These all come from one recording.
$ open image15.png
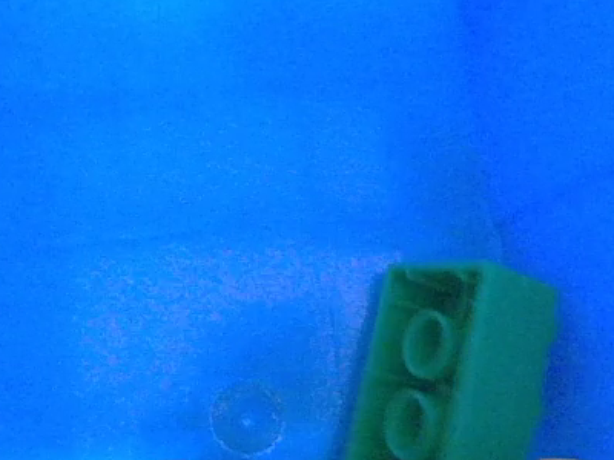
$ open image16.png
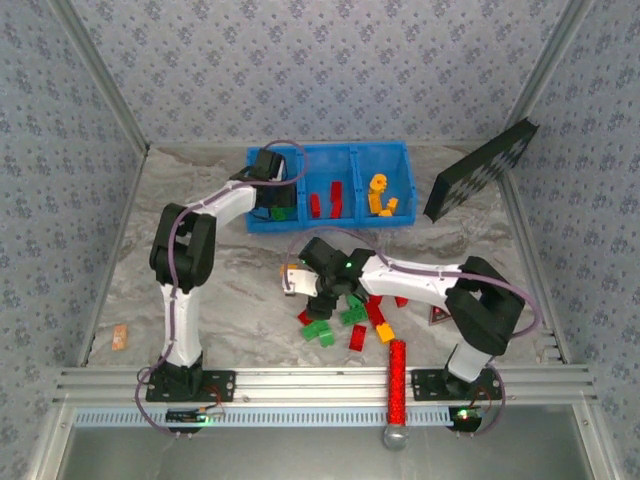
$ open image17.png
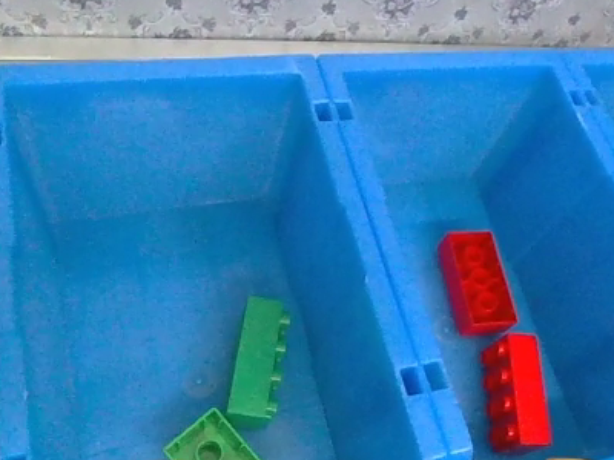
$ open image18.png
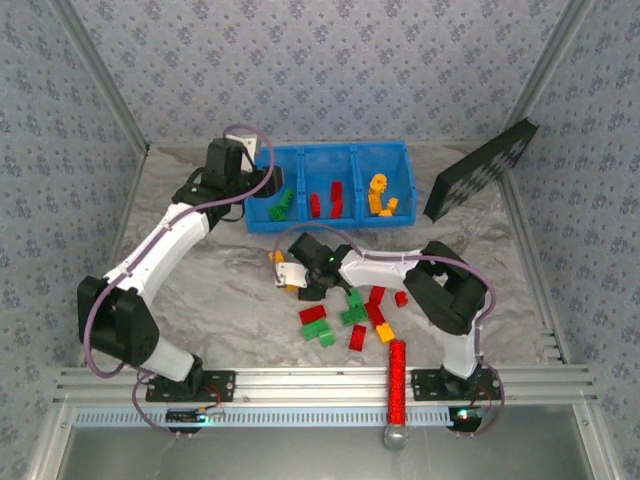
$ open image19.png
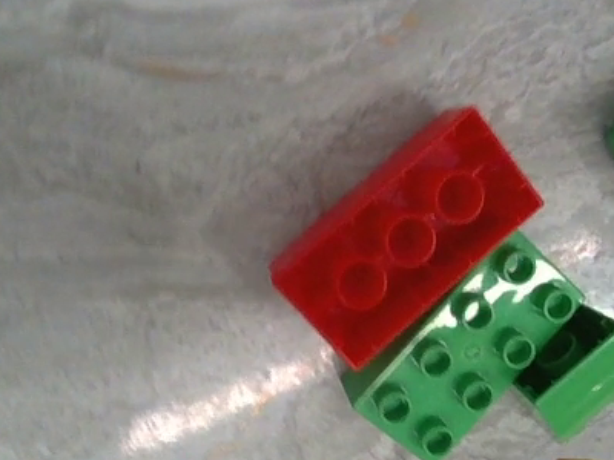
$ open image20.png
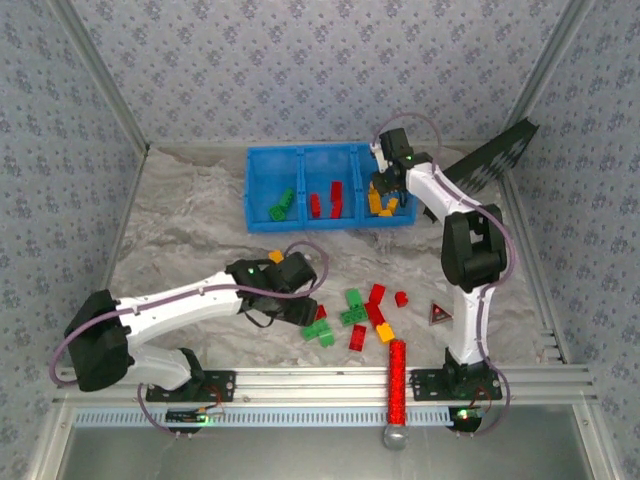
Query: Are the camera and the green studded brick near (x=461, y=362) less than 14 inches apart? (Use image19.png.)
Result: Yes
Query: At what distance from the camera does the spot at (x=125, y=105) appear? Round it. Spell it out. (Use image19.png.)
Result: Six inches
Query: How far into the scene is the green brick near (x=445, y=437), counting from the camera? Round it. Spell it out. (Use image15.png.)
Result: Four inches
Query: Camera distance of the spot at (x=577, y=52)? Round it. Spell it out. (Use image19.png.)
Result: Seven inches
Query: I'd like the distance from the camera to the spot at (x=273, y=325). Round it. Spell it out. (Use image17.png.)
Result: Twelve inches
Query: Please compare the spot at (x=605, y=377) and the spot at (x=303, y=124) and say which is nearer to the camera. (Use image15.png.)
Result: The spot at (x=605, y=377)
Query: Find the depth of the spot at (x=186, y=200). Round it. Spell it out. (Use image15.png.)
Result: Five inches
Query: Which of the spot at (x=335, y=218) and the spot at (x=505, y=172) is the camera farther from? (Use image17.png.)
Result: The spot at (x=505, y=172)
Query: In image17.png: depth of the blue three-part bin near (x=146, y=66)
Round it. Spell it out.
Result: Eleven inches
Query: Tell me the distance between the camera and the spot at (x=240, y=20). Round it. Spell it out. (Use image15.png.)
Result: Six inches
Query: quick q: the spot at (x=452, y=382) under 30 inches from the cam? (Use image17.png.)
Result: Yes
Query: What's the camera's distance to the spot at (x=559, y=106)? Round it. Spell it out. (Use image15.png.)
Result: Four inches
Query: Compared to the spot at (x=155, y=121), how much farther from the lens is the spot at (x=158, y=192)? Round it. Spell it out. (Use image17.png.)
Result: Two inches
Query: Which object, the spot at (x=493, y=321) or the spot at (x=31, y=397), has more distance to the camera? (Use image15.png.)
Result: The spot at (x=31, y=397)
